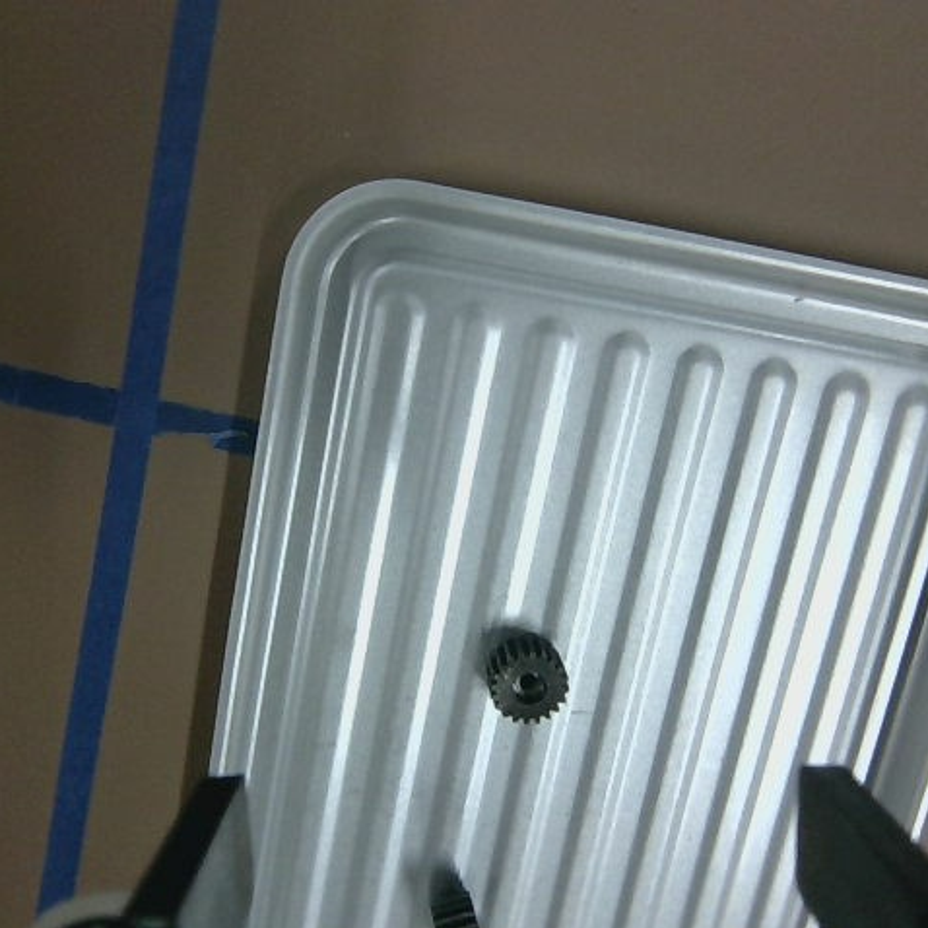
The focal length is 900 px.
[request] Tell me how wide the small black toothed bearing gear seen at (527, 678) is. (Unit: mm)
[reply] 20 millimetres
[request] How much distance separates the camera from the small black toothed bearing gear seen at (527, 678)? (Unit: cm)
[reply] 24.7 centimetres
